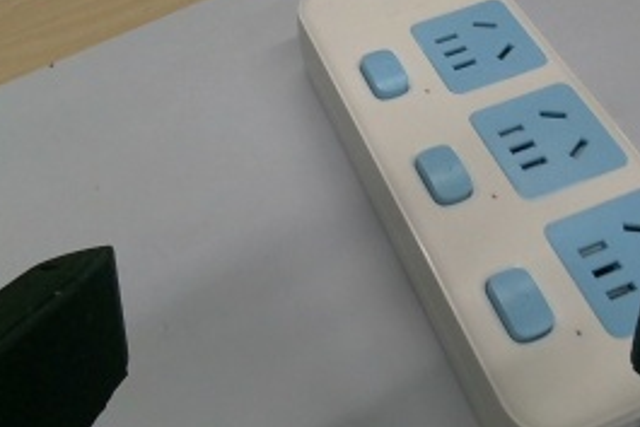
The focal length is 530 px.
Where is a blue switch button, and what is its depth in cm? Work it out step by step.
Location: (515, 300)
Opposite edges: (502, 271), (538, 337)
Span in pixels = sqrt((538 - 502)**2 + (337 - 271)**2) = 75 px
Real span ~ 1.8 cm
Depth = focal length * real span / span in pixels = 530 * 1.8 / 75 = 12.7 cm
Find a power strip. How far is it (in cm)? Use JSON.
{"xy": [527, 208], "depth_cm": 14.4}
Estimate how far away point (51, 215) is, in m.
0.190
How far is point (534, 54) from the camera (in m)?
0.168
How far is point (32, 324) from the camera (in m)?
0.067
